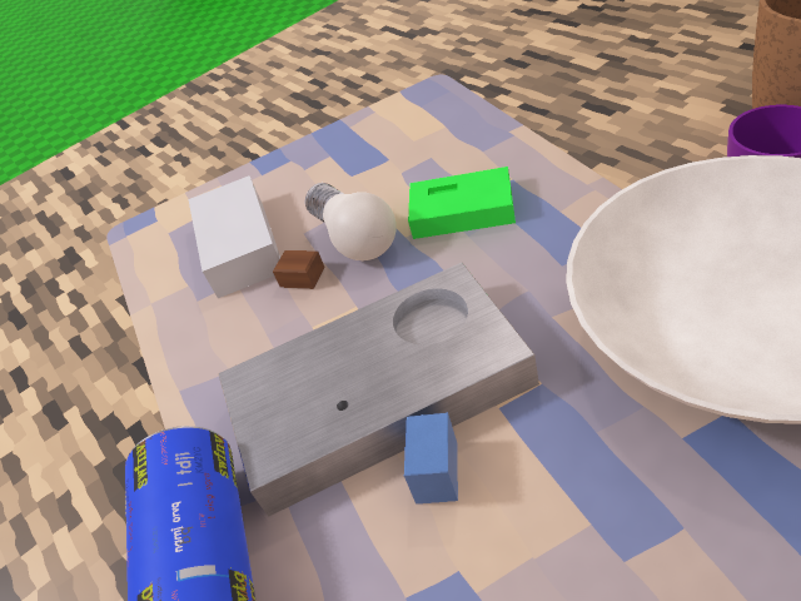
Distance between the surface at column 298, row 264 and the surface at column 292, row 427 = 14.1 centimeters
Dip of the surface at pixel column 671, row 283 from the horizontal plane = 2°
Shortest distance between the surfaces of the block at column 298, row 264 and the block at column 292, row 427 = 6.3 centimeters
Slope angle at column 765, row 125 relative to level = 87°
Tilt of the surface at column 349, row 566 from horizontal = 0°
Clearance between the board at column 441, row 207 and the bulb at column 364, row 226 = 0.9 centimeters
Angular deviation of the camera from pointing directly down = 47°
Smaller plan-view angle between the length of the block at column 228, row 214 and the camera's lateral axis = 71°
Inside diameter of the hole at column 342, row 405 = 0.7 centimeters
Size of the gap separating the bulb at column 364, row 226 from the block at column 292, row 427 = 5.3 centimeters
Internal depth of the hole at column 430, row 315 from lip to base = 0.9 centimeters
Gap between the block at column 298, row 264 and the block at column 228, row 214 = 0.4 centimeters
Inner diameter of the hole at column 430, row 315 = 4.4 centimeters
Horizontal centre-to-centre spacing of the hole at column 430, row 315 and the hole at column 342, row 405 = 7.3 centimeters
